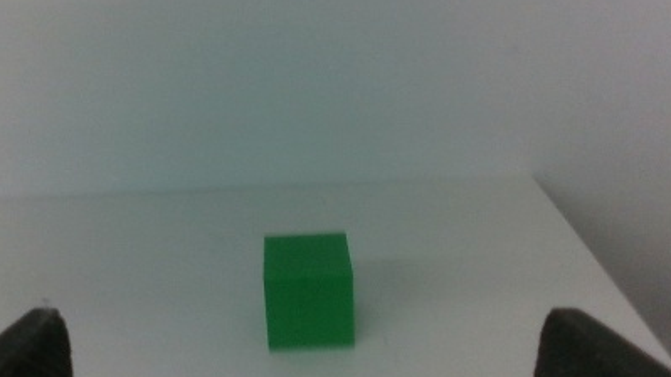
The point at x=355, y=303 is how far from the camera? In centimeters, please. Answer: Its depth is about 48.4 cm.
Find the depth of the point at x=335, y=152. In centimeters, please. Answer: 64.5 cm, roughly.
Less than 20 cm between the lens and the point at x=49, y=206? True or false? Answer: False.
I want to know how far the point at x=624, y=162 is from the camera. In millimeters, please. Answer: About 674 mm from the camera.
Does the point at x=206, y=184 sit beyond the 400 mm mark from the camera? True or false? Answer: True.
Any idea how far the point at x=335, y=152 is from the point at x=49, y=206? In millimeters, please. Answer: Close to 237 mm.
